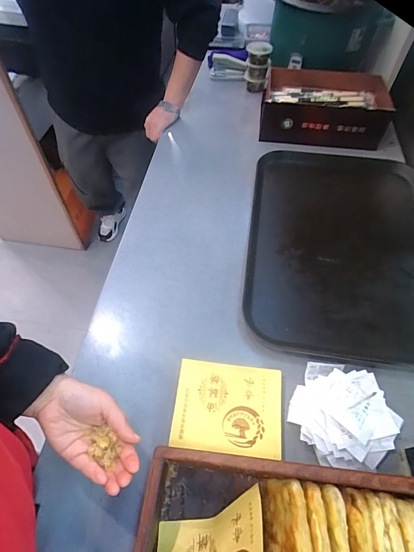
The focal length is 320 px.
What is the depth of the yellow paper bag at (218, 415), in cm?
44.4
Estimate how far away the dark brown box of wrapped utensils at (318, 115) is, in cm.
82.3
